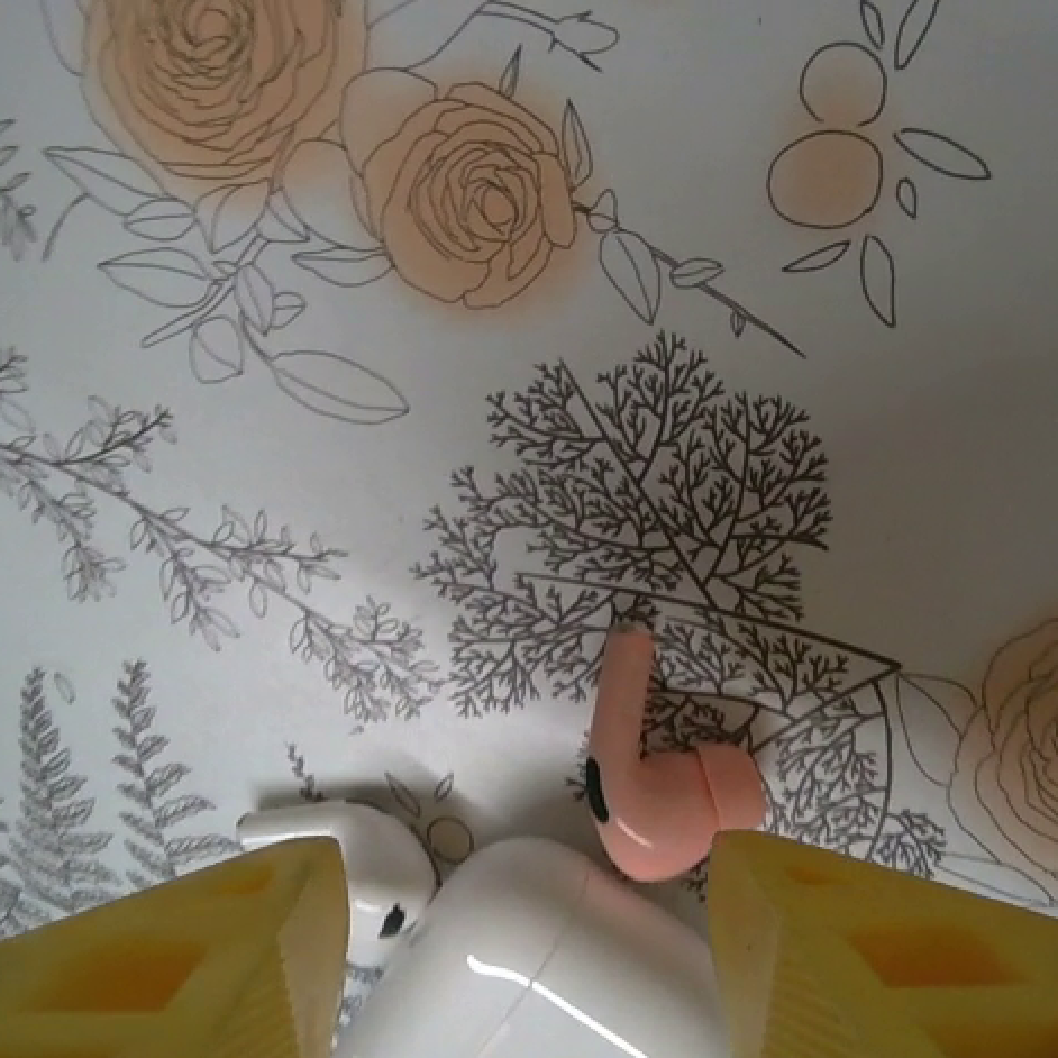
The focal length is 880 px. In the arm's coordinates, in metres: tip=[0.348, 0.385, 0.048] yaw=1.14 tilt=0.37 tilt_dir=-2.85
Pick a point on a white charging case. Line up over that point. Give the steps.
White charging case: at (544, 978)
Going straight down, the gripper lands at: (569, 776)
Error right in the picture ≈ 0.000 m
Error up in the picture ≈ -0.021 m
Picture right, in the arm's axes = (cos(yaw), sin(yaw)) = (cos(1.14), sin(1.14)) = (0.418, 0.909)
Picture up, in the arm's axes = (-sin(yaw), cos(yaw)) = (-0.909, 0.418)
Move = error right × picture right + error up × picture up = 0.000 × (0.418, 0.909) + (-0.021) × (-0.909, 0.418) = (0.019, -0.009) m
Goal = tip + move = (0.348, 0.385) + (0.019, -0.009) = (0.367, 0.376) m
Length of the move = √(0.019² + (-0.009)²) = 0.021 m
Lined up to begin with (within 0.02 m)? 0.021 ≥ 0.02, so no
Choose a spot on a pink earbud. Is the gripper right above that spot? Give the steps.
Pink earbud: at (652, 798)
Going straight down, the gripper lands at: (569, 776)
Error right in the picture ≈ 0.011 m
Error up in the picture ≈ 0.000 m
Picture right, in the arm's axes = (cos(yaw), sin(yaw)) = (cos(1.14), sin(1.14)) = (0.418, 0.909)
Picture up, in the arm's axes = (-sin(yaw), cos(yaw)) = (-0.909, 0.418)
Move = error right × picture right + error up × picture up = 0.011 × (0.418, 0.909) + 0.000 × (-0.909, 0.418) = (0.005, 0.010) m
Goal = tip + move = (0.348, 0.385) + (0.005, 0.010) = (0.353, 0.395) m
Length of the move = √(0.005² + 0.010²) = 0.011 m
Lined up (within 0.02 m)? 0.011 < 0.02, so yes
